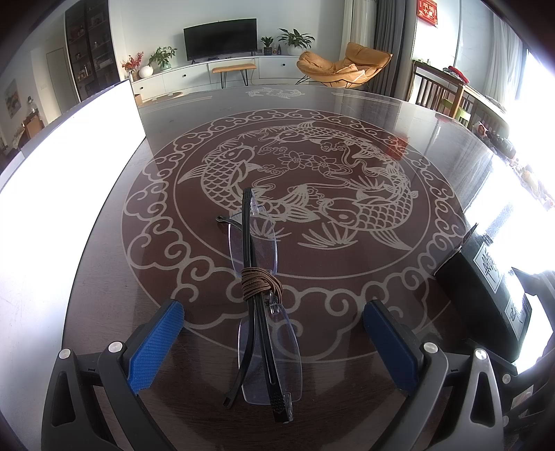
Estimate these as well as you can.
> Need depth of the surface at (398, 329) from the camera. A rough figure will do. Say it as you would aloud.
Seventy-three millimetres.
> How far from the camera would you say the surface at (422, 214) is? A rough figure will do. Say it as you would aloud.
One hundred fifty-five millimetres.
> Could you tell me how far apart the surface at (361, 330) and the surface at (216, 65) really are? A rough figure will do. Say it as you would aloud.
Two thousand eight hundred forty-eight millimetres.
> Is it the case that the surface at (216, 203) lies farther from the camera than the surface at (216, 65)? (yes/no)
No.
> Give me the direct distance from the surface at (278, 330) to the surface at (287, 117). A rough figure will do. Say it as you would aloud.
Two hundred sixty-nine millimetres.
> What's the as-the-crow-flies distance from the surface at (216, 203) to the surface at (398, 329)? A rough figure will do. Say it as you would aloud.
One hundred forty-two millimetres.
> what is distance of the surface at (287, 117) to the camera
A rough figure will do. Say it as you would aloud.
Two hundred sixty-one millimetres.
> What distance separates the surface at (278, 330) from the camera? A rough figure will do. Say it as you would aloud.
One hundred three millimetres.
